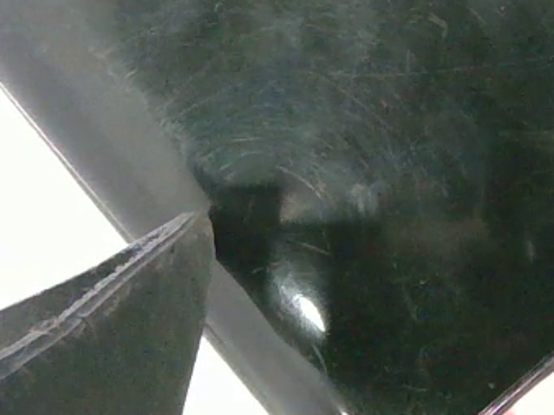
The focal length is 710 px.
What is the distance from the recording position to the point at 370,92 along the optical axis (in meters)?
0.148

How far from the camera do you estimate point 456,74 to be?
0.144 metres

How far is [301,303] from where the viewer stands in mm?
156

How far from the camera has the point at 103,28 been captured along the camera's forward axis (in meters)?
0.156

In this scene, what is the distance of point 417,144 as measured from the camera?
0.483 ft

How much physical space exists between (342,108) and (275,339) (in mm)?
52

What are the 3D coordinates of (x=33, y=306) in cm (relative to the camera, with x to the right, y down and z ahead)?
(-3.2, 1.3, 10.5)

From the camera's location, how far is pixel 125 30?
6.12 inches

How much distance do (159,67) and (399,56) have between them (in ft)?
0.167

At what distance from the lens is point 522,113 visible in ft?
0.469

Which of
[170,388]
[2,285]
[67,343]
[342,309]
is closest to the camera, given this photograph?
[67,343]

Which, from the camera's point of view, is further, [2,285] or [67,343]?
[2,285]

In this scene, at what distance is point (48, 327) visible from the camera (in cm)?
9.6

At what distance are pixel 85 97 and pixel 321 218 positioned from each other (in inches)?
2.26

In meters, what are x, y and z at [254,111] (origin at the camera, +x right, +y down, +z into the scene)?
(-0.004, -0.020, 0.153)

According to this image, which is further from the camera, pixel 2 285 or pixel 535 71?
pixel 2 285

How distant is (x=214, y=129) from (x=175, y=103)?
1.0 cm

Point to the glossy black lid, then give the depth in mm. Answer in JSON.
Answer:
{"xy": [414, 74], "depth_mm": 146}
